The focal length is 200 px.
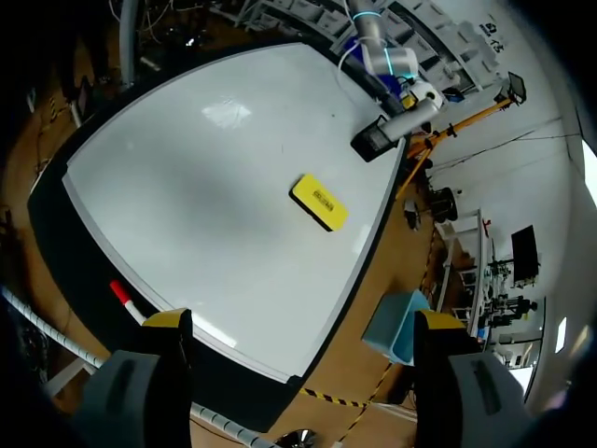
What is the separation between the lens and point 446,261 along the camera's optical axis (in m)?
2.039

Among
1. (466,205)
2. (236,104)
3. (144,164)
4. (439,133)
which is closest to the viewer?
(144,164)

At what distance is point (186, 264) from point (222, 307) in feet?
0.263

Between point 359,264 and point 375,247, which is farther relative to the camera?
point 375,247

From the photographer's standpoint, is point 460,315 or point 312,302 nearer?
point 312,302

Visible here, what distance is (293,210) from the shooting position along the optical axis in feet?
1.121

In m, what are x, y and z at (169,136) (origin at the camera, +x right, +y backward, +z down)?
(-0.232, -0.254, -0.159)

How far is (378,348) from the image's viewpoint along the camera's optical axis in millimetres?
1173

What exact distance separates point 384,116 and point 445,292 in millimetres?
2240

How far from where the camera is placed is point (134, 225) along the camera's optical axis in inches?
8.15

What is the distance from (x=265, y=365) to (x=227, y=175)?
1.035 ft

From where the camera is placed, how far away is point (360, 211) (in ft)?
1.397

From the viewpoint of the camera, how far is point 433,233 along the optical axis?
2213mm

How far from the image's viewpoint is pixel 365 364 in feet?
4.166

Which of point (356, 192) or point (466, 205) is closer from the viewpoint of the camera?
point (356, 192)

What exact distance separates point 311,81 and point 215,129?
13.90 inches

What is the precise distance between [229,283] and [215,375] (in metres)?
0.154

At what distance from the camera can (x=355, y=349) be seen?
126.0 cm

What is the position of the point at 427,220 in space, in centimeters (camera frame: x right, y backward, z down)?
(161.8, -219.6, -10.2)

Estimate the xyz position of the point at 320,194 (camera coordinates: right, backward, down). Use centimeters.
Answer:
(3.0, -34.7, -6.1)

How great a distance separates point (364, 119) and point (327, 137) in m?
0.219

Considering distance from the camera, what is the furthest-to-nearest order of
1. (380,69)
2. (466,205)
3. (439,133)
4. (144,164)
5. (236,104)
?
(466,205)
(439,133)
(380,69)
(236,104)
(144,164)

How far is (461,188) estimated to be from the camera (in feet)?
6.896
